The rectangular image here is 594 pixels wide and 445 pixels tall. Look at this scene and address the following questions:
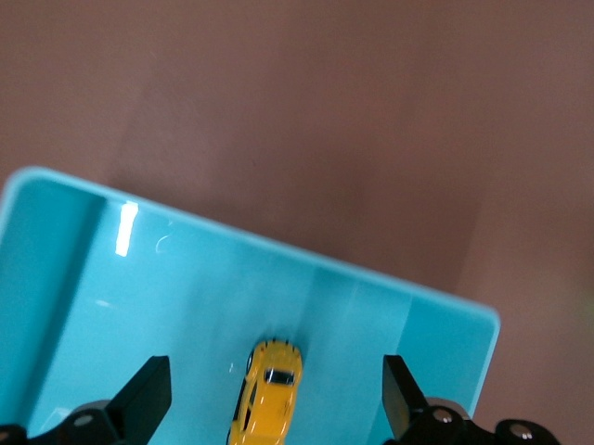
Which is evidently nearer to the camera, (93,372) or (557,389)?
(93,372)

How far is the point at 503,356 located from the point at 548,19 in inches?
14.02

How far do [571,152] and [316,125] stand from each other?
28.9 cm

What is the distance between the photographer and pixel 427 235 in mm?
347

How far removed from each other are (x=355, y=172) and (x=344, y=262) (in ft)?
0.269

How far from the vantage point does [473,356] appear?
0.271 metres

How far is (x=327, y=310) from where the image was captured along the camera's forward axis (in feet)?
1.072

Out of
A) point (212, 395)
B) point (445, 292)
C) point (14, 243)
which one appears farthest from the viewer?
point (445, 292)

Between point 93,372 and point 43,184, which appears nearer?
point 43,184

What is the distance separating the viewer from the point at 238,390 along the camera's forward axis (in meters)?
0.310

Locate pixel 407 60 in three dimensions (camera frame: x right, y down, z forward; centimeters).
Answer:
(10.1, -15.5, 33.3)

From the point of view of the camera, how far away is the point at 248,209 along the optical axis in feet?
0.992

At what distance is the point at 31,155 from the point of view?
26.1cm

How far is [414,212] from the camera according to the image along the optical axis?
0.343 meters

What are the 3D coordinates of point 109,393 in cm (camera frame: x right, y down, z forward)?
(-15.1, 13.3, 28.3)

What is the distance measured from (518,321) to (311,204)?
262 mm

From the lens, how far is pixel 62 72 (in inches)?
10.37
